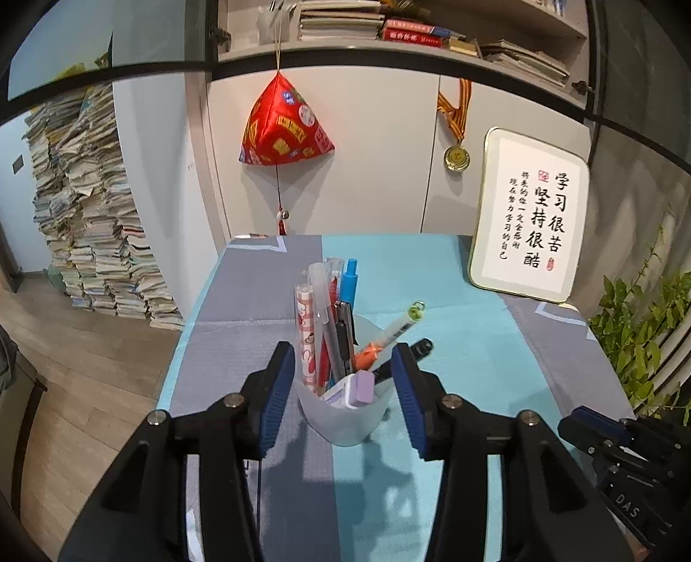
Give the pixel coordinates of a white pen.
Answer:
[251,235]

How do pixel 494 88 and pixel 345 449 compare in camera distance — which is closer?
pixel 345 449

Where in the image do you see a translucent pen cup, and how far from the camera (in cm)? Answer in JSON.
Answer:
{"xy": [341, 426], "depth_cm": 17.2}

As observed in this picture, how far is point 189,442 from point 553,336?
0.406 metres

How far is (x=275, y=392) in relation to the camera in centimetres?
8.3

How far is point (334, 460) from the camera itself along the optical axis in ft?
0.629

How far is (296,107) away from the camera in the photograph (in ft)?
1.376

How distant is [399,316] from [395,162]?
1.337 ft

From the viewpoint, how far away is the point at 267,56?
41.8cm

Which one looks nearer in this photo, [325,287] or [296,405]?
[325,287]

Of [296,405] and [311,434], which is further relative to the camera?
[296,405]

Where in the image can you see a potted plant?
(643, 328)

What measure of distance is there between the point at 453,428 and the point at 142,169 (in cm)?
74.6

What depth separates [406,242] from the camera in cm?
45.2

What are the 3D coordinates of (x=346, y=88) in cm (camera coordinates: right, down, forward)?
(0.2, -40.5, 46.2)

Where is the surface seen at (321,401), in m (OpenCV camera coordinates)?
(-0.015, 0.074, 0.155)

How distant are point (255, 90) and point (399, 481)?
68.4 centimetres

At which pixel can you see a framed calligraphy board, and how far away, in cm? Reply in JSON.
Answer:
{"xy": [529, 214], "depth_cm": 31.6}

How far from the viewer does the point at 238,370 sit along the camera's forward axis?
0.258m

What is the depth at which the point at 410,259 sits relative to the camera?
1.354ft

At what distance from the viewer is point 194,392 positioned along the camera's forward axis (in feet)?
0.757
